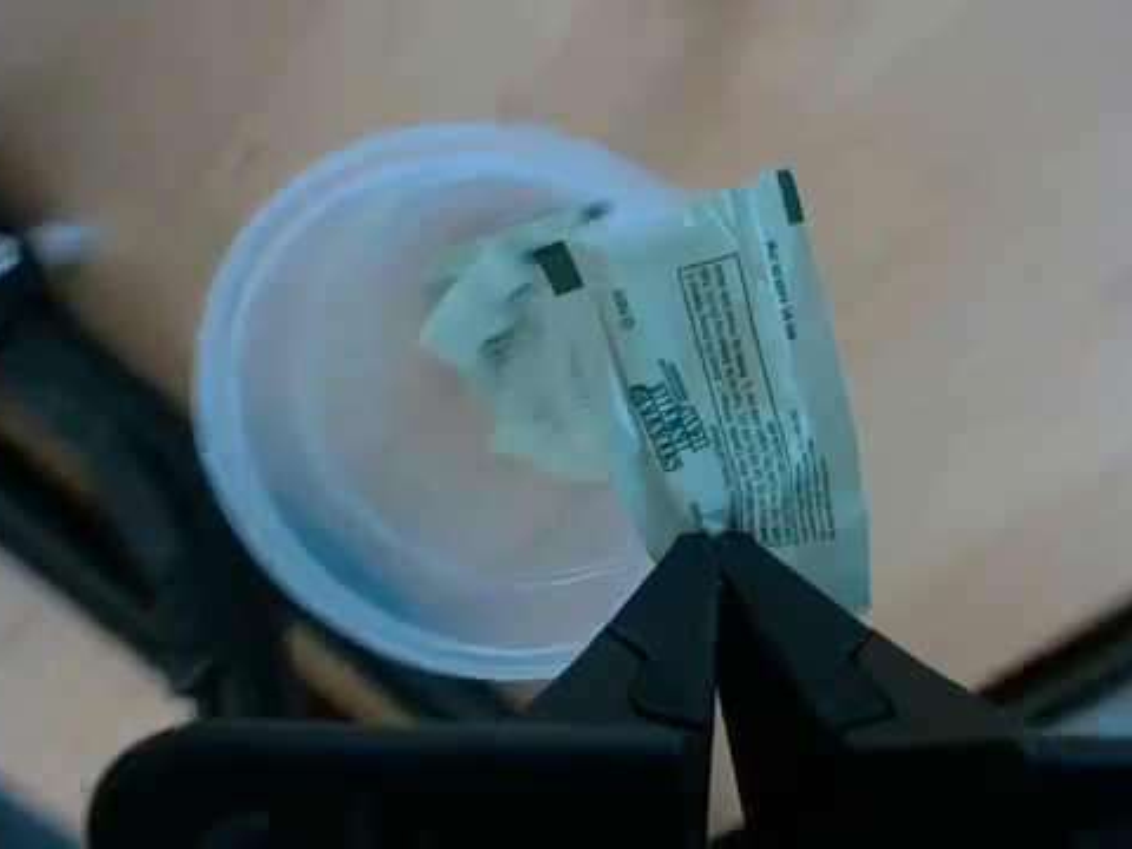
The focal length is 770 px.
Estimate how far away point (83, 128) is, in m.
0.205
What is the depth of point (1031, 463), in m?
0.228
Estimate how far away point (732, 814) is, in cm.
28.8
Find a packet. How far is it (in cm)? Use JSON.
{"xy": [689, 291], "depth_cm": 9.8}
